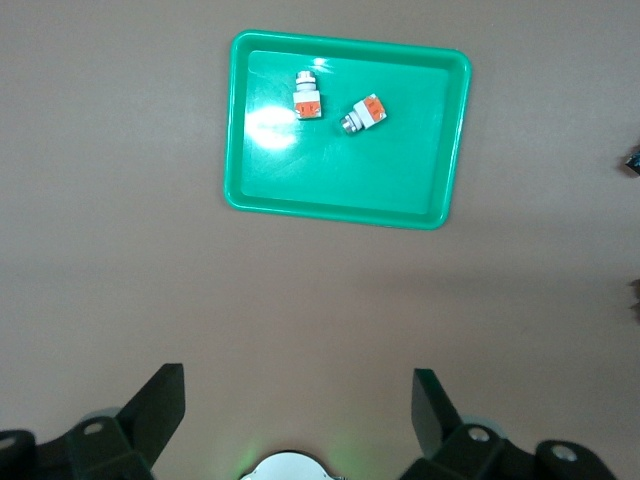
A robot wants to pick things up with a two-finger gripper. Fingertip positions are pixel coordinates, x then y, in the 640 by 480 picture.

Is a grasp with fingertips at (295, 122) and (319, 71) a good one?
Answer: Yes

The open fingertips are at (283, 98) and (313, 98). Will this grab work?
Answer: No

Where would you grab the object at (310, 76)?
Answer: [[288, 97], [326, 95]]

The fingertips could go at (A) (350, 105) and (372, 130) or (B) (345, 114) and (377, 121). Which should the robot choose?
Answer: A

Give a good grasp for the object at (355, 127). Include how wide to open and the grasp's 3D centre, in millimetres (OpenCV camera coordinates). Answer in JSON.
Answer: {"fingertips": [[352, 99], [370, 134]], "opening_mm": 56, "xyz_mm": [56, -186, 568]}

